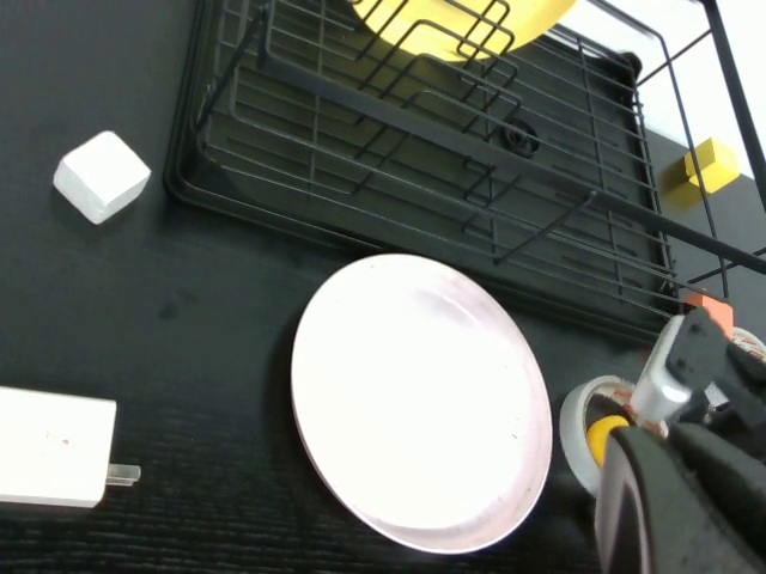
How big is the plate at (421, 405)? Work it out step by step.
Physical size ≈ 19.5 cm
Edge pixels: (350, 265), (489, 543)
Apparent size = √((489 - 350)² + (543 - 265)²) = 311 px
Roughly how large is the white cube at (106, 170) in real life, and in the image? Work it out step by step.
Physical size ≈ 4.6 cm
Edge pixels: (73, 204), (129, 147)
Apparent size = √((129 - 73)² + (204 - 147)²) = 80 px
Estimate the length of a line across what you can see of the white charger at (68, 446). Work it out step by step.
Physical size ≈ 5.0 cm
Edge pixels: (65, 505), (72, 396)
Apparent size = √((72 - 65)² + (505 - 396)²) = 109 px
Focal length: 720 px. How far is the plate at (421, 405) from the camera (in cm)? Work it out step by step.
Distance from the camera = focal length × physical size / apparent size = 720 × 19.5 / 311 = 45.1 cm
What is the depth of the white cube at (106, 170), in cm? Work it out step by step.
Distance from the camera = focal length × physical size / apparent size = 720 × 4.6 / 80 = 41.4 cm
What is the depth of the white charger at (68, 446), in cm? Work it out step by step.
Distance from the camera = focal length × physical size / apparent size = 720 × 5.0 / 109 = 33.0 cm
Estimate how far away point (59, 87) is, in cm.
45.6
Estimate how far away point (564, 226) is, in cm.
62.6
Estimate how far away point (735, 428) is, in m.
0.404
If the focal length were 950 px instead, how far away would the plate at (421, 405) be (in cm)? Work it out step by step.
Distance from the camera = focal length × physical size / apparent size = 950 × 19.5 / 311 = 59.6 cm
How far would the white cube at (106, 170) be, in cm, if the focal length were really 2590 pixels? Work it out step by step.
Distance from the camera = focal length × physical size / apparent size = 2590 × 4.6 / 80 = 148.9 cm
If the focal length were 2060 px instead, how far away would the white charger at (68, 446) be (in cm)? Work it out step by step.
Distance from the camera = focal length × physical size / apparent size = 2060 × 5.0 / 109 = 94.5 cm
